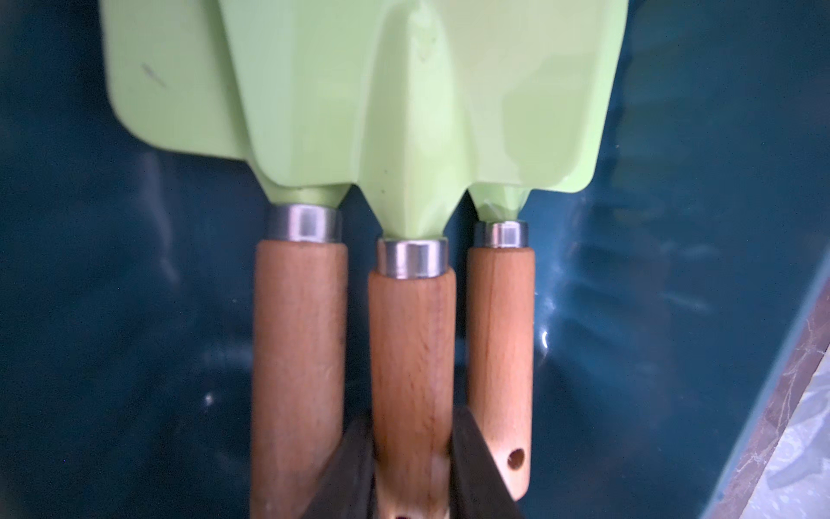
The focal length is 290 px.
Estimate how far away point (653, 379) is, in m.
0.096
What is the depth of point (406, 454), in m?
0.069
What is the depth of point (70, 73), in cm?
5.6
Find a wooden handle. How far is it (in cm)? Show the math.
Position in the image: (301, 274)
Edges: (252, 379), (343, 381)
Size in pixels = √((343 − 252)² + (381 − 379)²) = 91 px
Real size ≈ 2.0 cm
Depth = focal length × real size ÷ size in pixels = 290 × 2.0 ÷ 91 = 6.4 cm
